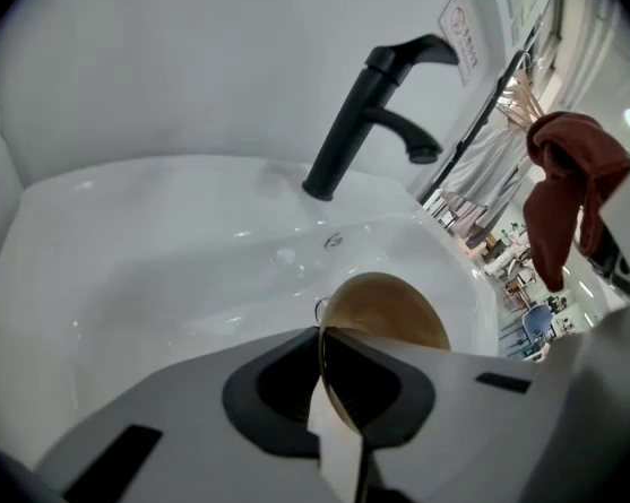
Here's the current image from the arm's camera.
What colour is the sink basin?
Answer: White
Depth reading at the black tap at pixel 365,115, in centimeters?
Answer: approximately 13.6 centimetres
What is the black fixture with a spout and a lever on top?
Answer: A tap
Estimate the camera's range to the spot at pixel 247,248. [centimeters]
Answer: approximately 14.8 centimetres
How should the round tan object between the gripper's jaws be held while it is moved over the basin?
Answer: Firmly but gently, so it doesn't slip
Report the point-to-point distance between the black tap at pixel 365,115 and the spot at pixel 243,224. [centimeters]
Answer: approximately 16.0 centimetres
